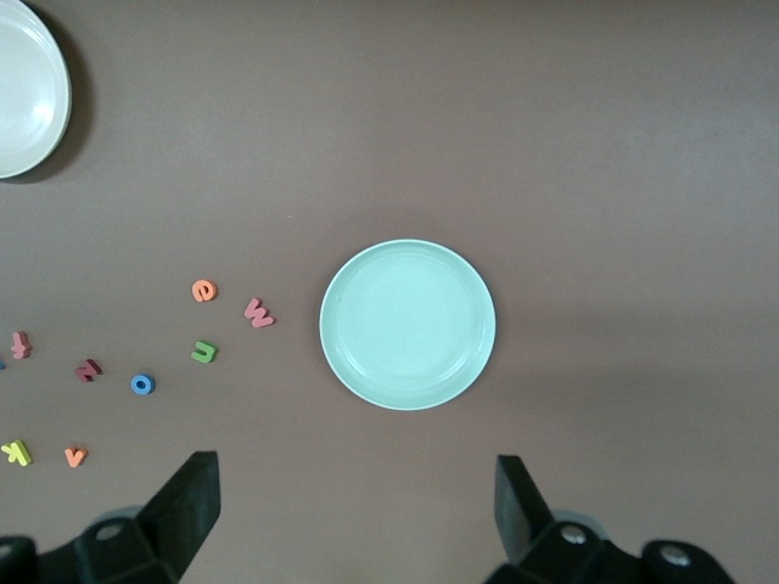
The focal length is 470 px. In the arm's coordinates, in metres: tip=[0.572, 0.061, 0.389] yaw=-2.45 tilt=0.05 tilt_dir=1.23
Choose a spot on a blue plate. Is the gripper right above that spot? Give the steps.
Blue plate: at (407, 319)
Where the gripper would land: (395, 297)
Offset right in the picture: about 0.014 m
Offset up in the picture: about -0.026 m
Picture right, in the arm's axes = (cos(yaw), sin(yaw)) = (cos(-2.45), sin(-2.45)) = (-0.770, -0.638)
Picture up, in the arm's axes = (-sin(yaw), cos(yaw)) = (0.638, -0.770)
Move = offset right * picture right + offset up * picture up = 0.014 * (-0.770, -0.638) + (-0.026) * (0.638, -0.770) = (-0.027, 0.011) m
Goal = tip + move = (0.572, 0.061) + (-0.027, 0.011) = (0.545, 0.072) m
Distance to move = sqrt((-0.027)^2 + 0.011^2) = 0.029 m
Lined up (within 0.02 m)? 0.029 >= 0.02, so no
